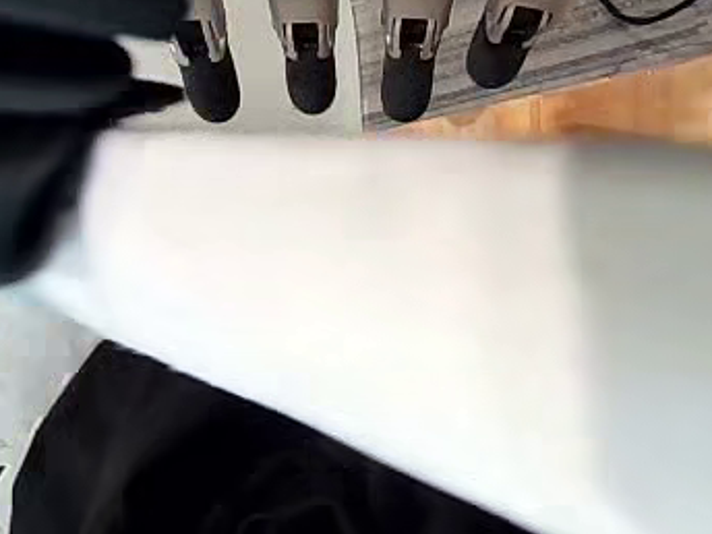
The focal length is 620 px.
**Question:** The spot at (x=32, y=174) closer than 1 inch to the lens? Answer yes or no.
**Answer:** no

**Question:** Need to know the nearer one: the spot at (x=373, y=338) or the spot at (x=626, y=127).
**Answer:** the spot at (x=373, y=338)

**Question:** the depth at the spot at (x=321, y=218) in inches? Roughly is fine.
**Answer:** 3 inches

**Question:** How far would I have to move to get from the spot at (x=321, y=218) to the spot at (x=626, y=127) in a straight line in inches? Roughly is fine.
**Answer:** 4 inches

